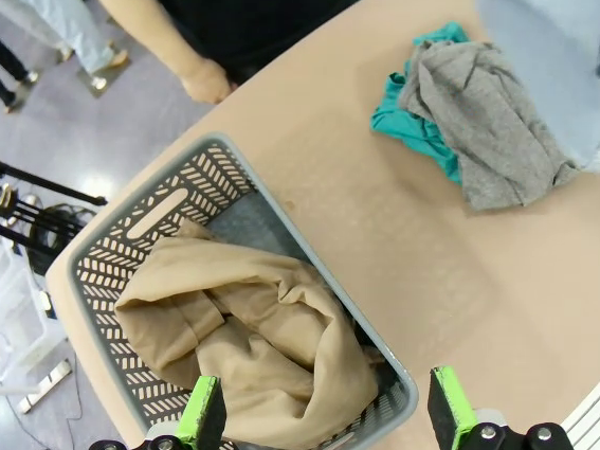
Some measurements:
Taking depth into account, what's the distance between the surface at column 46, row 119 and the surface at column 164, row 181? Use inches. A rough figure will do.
84 inches
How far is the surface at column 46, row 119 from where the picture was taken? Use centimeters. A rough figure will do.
188 centimeters
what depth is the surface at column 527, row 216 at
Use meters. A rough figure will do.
0.38 meters
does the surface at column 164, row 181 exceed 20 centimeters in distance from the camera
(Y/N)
Y
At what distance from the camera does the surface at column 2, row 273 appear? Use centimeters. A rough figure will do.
164 centimeters
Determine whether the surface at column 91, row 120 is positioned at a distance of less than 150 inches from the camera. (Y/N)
Y
